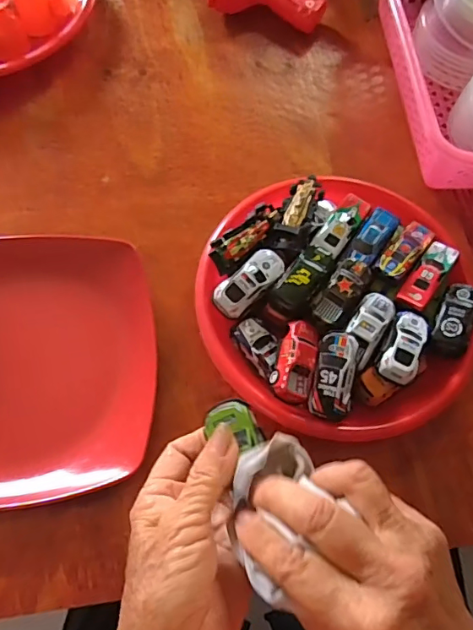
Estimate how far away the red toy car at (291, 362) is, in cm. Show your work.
Opposite edges: (305, 321), (285, 402)
Physical span ~ 6.2 cm
Span in the image = sqrt((305 - 285)**2 + (402 - 321)**2) = 83 px
Focal length ~ 500 px
Depth = focal length * physical span / span in the image = 500 * 6.2 / 83 = 37.3 cm
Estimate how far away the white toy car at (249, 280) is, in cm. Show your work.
Opposite edges: (277, 253), (219, 311)
Physical span ~ 6.5 cm
Span in the image = sqrt((277 - 219)**2 + (311 - 253)**2) = 82 px
Depth = focal length * physical span / span in the image = 500 * 6.5 / 82 = 39.6 cm
